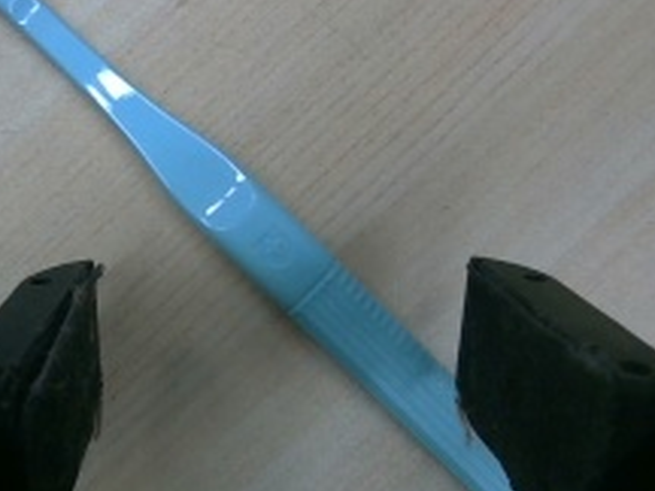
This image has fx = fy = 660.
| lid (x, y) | No lid visible |
| pale wooden worktop in frame | True |
| point (495,359) → point (231,198) length | 4.8 centimeters |
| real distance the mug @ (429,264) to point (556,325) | No mug visible |
| point (89,240) z-depth | 11.0 centimeters |
